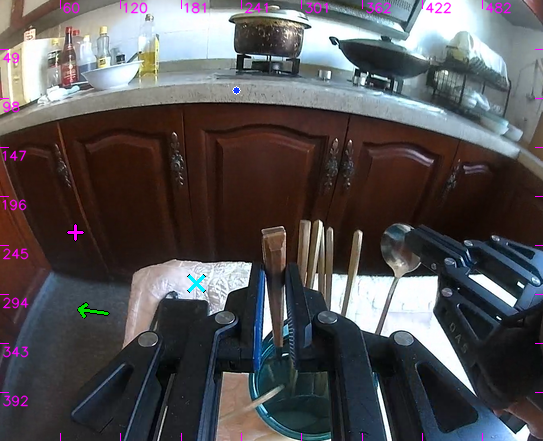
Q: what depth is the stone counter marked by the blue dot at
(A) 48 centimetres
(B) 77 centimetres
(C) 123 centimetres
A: (A) 48 centimetres
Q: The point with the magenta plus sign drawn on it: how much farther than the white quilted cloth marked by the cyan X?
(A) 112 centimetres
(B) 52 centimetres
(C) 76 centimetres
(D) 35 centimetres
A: (D) 35 centimetres
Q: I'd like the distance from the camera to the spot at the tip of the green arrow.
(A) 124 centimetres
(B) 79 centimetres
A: (B) 79 centimetres
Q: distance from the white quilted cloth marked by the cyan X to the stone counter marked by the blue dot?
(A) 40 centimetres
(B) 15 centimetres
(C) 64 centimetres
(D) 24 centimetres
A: (A) 40 centimetres
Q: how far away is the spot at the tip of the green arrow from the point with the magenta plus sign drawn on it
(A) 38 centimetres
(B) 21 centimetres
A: (A) 38 centimetres
